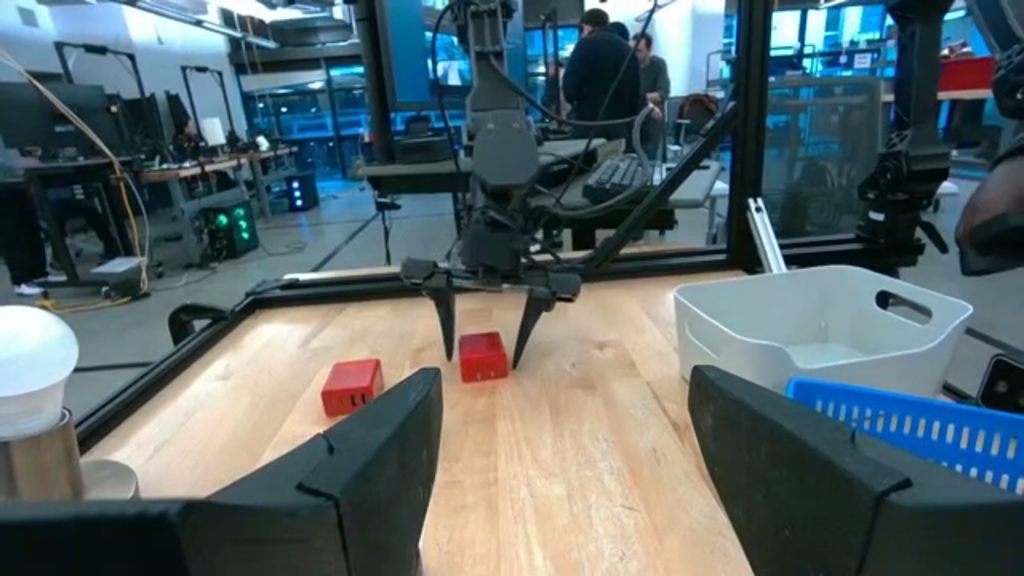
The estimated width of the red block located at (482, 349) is 1.8 inches.
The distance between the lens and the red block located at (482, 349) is 20.3 inches.
